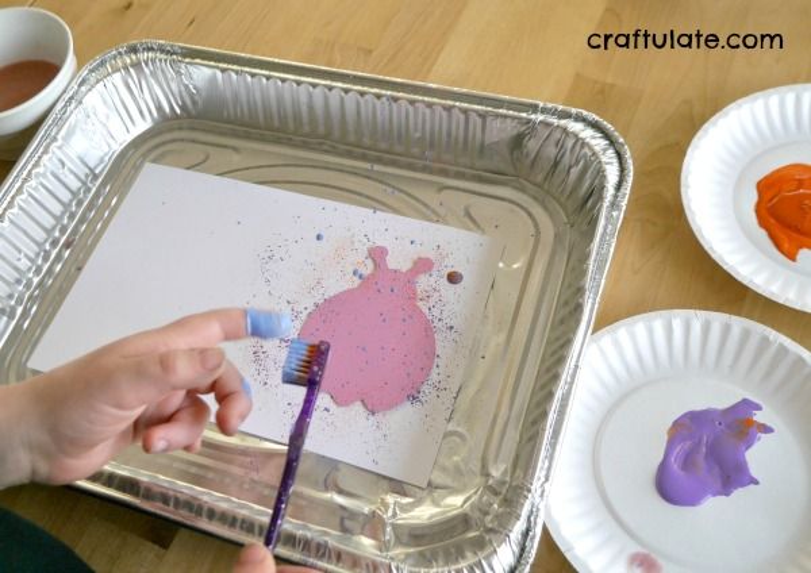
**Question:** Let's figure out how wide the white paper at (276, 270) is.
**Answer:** 6.7 in

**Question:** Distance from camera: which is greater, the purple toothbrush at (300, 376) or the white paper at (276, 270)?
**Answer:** The white paper

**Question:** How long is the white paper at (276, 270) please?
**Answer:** 10.8 in

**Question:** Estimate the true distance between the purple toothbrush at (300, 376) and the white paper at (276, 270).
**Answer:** 6.3 in

